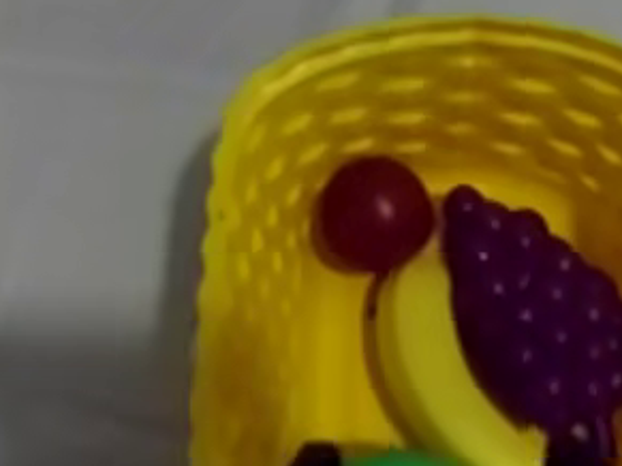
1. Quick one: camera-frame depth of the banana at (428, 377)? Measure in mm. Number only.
335
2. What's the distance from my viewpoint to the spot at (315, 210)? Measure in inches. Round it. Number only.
15
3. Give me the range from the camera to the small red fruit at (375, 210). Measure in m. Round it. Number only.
0.36
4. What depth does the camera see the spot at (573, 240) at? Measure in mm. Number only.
378
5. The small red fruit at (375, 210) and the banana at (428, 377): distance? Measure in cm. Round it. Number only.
8
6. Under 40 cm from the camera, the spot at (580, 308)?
yes
